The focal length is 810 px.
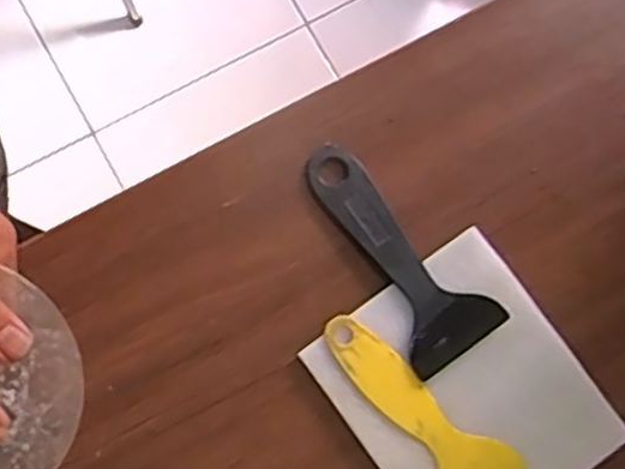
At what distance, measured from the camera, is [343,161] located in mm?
456

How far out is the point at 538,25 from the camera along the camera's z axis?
48.3 centimetres

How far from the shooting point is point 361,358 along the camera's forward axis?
0.432 metres

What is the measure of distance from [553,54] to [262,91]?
94.3cm

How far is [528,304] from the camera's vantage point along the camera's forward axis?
0.447m

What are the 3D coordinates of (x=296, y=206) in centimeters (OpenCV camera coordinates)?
(-0.9, -1.5, 45.1)

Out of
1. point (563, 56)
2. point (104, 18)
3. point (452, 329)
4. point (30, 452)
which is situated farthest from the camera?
point (104, 18)

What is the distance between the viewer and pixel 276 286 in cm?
43.9

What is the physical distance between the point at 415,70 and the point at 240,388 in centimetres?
20.6

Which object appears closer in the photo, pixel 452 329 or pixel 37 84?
pixel 452 329

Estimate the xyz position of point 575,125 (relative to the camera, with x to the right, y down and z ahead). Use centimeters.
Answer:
(14.7, -6.1, 47.3)

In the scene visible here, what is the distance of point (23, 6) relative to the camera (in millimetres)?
1310

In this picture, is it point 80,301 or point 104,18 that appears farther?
point 104,18

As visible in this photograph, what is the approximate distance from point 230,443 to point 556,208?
0.722 ft

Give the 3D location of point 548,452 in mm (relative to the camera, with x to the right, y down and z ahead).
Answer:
(121, 113, 430)

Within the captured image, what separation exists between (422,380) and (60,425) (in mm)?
189

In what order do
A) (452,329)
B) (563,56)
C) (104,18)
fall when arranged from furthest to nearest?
1. (104,18)
2. (563,56)
3. (452,329)

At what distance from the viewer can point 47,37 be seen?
4.370 feet

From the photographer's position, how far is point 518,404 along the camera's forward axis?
0.435 metres

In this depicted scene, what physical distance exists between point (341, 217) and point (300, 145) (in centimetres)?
4.8

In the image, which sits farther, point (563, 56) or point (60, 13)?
point (60, 13)

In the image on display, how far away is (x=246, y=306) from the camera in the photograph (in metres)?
0.435

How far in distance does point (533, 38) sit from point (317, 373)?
229 mm
